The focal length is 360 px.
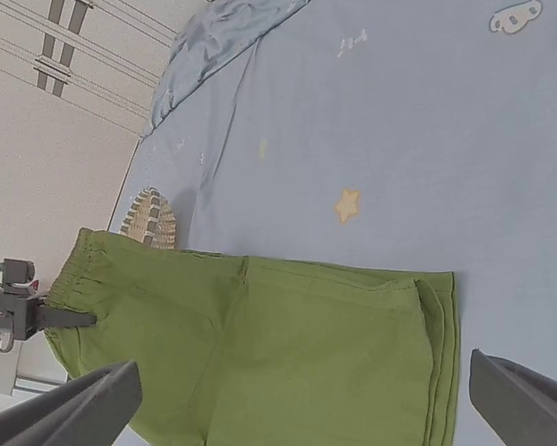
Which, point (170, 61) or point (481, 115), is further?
point (170, 61)

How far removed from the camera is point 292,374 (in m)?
0.317

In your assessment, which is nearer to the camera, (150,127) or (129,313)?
(129,313)

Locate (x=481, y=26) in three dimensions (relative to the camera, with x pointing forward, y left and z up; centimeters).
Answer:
(27.1, -18.9, 18.0)

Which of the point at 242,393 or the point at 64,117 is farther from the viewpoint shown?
the point at 64,117

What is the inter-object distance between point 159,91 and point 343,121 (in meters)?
1.064

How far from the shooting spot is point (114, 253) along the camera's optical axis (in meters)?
0.443

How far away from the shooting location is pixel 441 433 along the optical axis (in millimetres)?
201

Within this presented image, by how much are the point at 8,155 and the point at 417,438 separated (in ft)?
10.454

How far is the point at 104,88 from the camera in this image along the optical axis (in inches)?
80.07

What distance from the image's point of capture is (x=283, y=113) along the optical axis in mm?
516

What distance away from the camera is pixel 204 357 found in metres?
0.412

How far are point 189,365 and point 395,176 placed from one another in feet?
1.032

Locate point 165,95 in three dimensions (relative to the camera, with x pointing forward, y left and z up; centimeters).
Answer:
(113.3, 38.8, 42.7)

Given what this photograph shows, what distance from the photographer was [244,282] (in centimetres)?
42.2

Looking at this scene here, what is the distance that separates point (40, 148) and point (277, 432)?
2.959 meters

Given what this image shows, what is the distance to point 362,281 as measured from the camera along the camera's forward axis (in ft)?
0.951

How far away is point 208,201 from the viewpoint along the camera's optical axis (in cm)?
62.0

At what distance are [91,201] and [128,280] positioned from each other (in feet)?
9.065

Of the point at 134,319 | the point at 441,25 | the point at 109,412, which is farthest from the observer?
the point at 134,319

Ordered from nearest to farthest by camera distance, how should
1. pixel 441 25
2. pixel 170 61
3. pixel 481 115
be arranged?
1. pixel 481 115
2. pixel 441 25
3. pixel 170 61

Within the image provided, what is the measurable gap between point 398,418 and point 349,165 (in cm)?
23.9

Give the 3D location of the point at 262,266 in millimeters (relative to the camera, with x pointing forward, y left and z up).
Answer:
(399, 18, -49)
